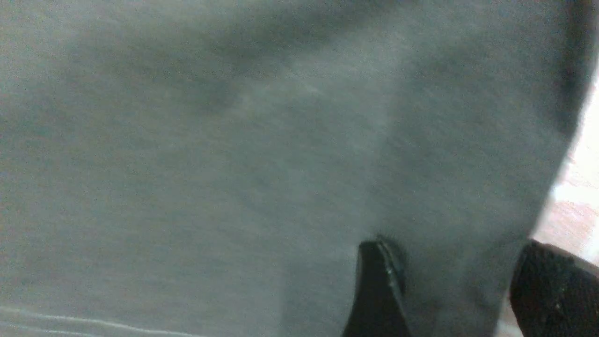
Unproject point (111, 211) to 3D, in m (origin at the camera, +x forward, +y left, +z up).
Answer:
(0.117, 0.052, -0.011)

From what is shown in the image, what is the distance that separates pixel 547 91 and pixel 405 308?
73 millimetres

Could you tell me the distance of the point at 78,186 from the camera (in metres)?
0.113

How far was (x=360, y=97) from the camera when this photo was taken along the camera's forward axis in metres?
0.108

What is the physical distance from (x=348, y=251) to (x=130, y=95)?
0.073m

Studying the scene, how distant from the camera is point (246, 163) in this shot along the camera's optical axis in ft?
0.372

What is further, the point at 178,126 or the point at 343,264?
the point at 343,264

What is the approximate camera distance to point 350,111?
0.360ft

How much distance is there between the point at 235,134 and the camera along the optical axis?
0.109 meters

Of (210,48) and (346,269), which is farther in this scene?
(346,269)

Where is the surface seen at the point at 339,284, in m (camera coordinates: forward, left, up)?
(0.129, -0.012, -0.034)

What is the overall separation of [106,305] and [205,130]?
7.0 cm

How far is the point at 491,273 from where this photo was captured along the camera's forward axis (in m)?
0.125

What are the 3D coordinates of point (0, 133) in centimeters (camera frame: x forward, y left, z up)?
(10.7, 7.6, 1.0)

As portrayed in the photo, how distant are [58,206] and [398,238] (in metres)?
0.095

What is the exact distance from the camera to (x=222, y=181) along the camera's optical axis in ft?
0.377

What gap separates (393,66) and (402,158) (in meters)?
0.025

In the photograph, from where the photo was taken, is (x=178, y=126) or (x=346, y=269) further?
(x=346, y=269)

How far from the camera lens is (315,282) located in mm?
130

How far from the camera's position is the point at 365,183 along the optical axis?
11.7cm

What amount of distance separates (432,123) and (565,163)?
3.5cm
